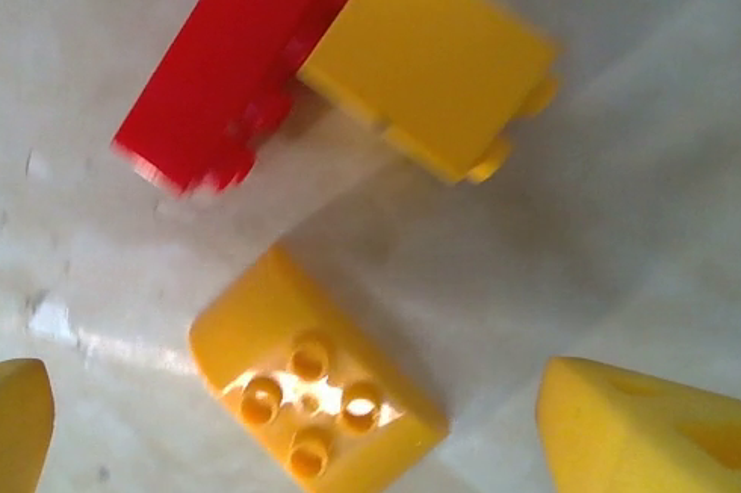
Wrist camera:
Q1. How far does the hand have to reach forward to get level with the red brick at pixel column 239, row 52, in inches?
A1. about 2 inches

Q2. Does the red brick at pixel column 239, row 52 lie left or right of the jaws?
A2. left

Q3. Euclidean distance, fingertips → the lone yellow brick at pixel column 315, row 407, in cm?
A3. about 4 centimeters

